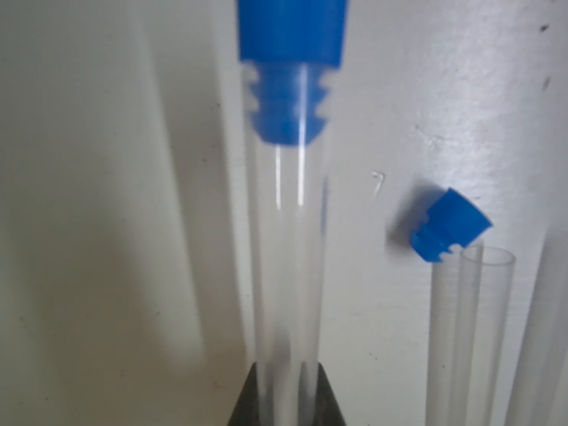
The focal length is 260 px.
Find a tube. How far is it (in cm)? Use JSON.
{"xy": [471, 281], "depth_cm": 9.7}
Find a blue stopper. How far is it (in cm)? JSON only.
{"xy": [456, 223], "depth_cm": 8.0}
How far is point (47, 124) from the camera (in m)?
0.087
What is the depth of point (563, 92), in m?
0.078
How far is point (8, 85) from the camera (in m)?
0.084
